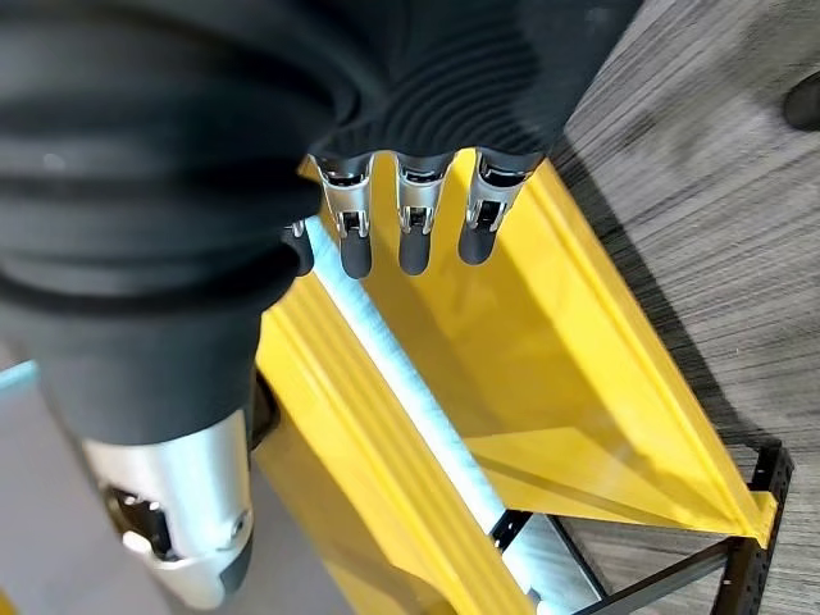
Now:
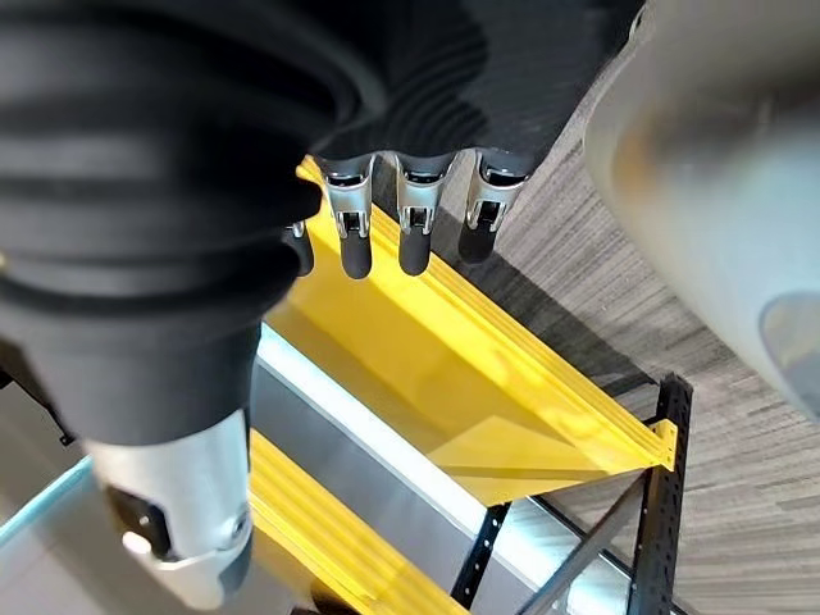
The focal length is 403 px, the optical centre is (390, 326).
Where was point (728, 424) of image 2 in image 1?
[812, 512]
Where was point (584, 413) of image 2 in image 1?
[694, 458]
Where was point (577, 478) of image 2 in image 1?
[637, 518]
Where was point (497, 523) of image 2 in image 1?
[513, 528]
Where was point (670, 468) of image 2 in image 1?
[763, 545]
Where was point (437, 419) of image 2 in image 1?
[498, 408]
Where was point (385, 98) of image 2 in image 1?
on the gripper
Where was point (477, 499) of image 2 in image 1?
[500, 497]
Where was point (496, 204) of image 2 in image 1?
on the gripper
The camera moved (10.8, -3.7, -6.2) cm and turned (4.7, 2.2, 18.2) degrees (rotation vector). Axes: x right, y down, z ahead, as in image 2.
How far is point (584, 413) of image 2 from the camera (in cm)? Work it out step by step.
Same point in image 1: (694, 458)
Lens distortion: small
With the camera's turn undone = (694, 458) rotated by (-4.7, -2.2, -18.2) degrees = (707, 391)
Parallax in x = 707 − 584 = 123 px
Pixels from centre = 707 − 390 = 317 px
Depth = (focal length × move right − pixels from centre × move ahead) / parallax = (403 × 10.8 − 317 × (-6.2)) / 123 = (4352.4 − (-1965.4)) / 123 = 6317.8 / 123 = 51.4 cm
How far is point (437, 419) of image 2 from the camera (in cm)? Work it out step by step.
Same point in image 1: (498, 408)
Lens distortion: small
With the camera's turn undone = (498, 408) rotated by (-4.7, -2.2, -18.2) degrees = (509, 405)
Parallax in x = 509 − 437 = 72 px
Pixels from centre = 509 − 390 = 119 px
Depth = (focal length × move right − pixels from centre × move ahead) / parallax = (403 × 10.8 − 119 × (-6.2)) / 72 = (4352.4 − (-737.8)) / 72 = 5090.2 / 72 = 70.7 cm
